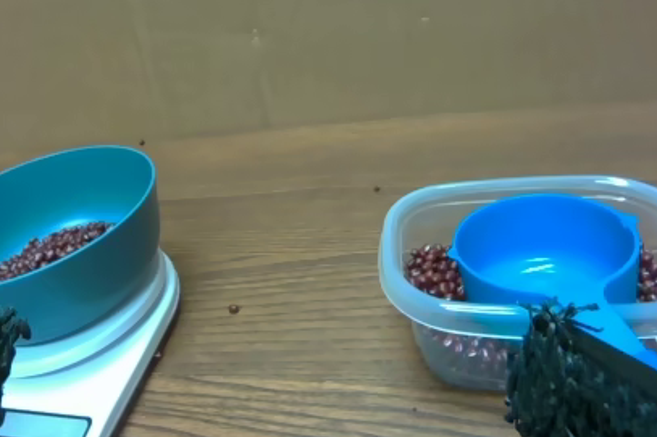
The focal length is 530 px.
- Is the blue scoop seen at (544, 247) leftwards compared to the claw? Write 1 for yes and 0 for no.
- 0
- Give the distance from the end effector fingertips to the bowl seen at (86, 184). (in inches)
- 14.3in
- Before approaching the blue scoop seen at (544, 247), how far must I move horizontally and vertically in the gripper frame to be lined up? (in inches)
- 6.3in right and 4.3in down
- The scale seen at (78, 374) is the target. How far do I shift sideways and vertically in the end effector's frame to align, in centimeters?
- 11.6cm left and 18.1cm down
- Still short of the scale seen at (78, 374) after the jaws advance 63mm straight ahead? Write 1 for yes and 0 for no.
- 1
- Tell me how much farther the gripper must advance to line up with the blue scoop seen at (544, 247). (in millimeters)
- 184mm
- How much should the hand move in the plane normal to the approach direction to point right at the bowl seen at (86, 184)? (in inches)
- 6.0in left and 5.2in down
